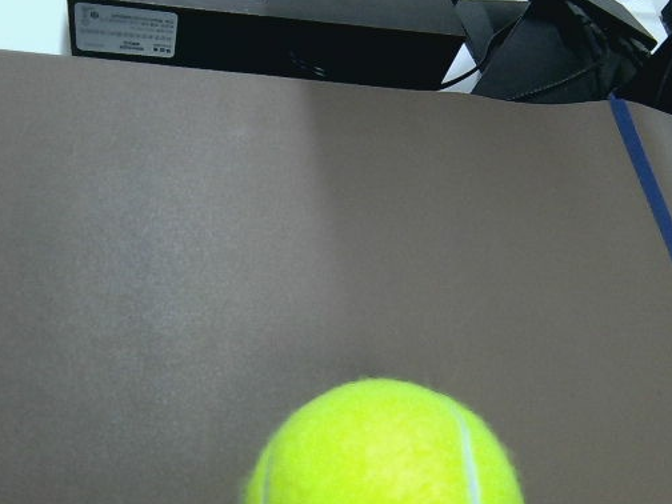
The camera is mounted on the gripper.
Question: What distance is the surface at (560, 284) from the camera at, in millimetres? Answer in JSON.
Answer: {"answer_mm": 261}

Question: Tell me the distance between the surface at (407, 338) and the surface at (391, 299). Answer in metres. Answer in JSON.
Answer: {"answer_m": 0.016}

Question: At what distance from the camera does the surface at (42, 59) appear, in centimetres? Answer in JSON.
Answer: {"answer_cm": 24.7}

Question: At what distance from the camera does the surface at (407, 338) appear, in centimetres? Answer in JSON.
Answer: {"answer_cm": 22.6}

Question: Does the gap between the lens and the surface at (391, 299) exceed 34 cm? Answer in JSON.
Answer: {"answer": false}

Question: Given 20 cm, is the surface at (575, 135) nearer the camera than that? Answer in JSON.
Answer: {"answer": false}

